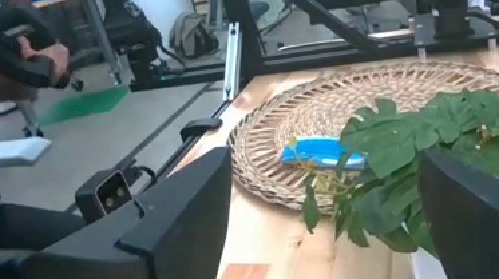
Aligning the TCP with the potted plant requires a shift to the right.
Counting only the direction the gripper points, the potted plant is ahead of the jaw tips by 119 millimeters.
